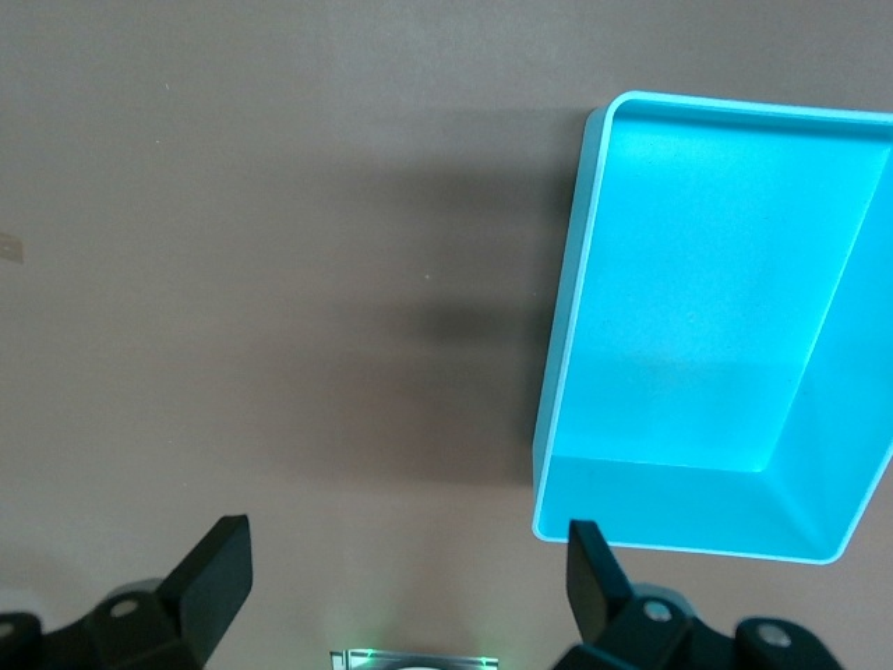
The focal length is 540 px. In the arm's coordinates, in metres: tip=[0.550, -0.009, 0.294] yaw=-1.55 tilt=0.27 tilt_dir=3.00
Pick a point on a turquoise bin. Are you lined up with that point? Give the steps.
Turquoise bin: pixel (715, 419)
Spot straight below the gripper: (449, 274)
Offset right in the image ≈ 0.236 m
Offset up in the image ≈ -0.133 m
Image right, in the arm's axes = (cos(yaw), sin(yaw)) = (cos(-1.55), sin(-1.55)) = (0.021, -1.000)
Image up, in the arm's axes = (-sin(yaw), cos(yaw)) = (1.000, 0.021)
Move = offset right × image right + offset up × image up = 0.236 × (0.021, -1.000) + (-0.133) × (1.000, 0.021) = (-0.128, -0.239) m
Goal = tip + move = (0.550, -0.009) + (-0.128, -0.239) = (0.422, -0.248) m
Length of the move = √((-0.128)² + (-0.239)²) = 0.271 m
Lined up (within 0.02 m)? 0.271 ≥ 0.02, so no
